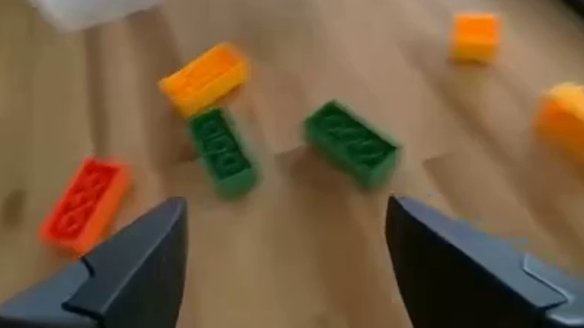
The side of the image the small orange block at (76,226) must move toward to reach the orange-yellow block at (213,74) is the right.
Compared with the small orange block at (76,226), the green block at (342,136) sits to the right in the photo.
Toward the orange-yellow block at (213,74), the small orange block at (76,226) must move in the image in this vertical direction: up.
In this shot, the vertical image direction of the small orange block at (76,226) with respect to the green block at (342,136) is down.
